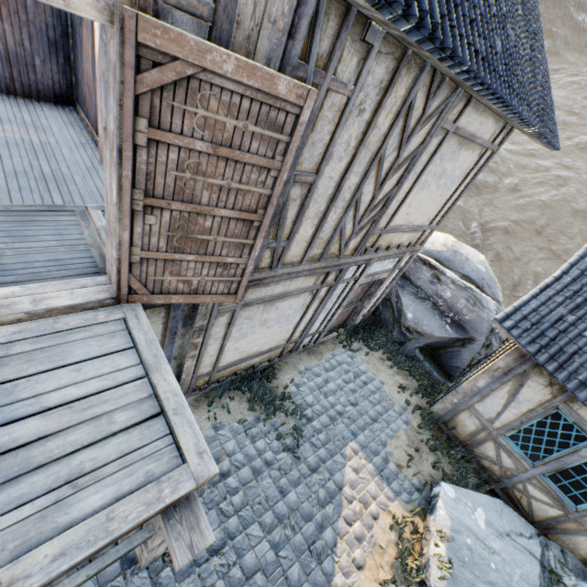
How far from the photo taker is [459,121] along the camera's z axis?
426 centimetres

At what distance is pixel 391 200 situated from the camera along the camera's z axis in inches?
183

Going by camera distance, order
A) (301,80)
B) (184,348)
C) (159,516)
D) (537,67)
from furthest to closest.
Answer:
(537,67) → (184,348) → (301,80) → (159,516)

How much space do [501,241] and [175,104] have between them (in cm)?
3554

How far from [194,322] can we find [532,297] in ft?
19.6

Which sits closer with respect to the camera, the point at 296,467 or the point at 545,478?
the point at 296,467

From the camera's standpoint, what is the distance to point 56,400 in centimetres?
209

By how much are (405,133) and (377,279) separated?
3.70 m

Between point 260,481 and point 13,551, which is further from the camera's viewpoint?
point 260,481

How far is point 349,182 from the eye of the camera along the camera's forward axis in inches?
149

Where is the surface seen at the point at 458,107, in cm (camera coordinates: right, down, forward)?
(224, -253, 400)

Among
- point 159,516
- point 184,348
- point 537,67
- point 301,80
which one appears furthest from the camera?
point 537,67

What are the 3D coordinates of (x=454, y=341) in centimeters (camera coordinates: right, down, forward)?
(457, 137, 833)

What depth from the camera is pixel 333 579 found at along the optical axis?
14.4 feet

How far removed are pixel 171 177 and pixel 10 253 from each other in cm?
212

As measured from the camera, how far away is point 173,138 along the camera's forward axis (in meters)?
1.98

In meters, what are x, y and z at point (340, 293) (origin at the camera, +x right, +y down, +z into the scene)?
(1.01, -0.01, 6.25)

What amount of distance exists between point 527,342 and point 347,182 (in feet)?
14.7

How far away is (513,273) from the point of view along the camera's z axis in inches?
1099

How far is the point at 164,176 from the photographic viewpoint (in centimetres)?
213

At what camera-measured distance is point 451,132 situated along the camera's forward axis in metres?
4.28

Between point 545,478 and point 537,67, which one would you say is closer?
point 537,67

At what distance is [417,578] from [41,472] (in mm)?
5736
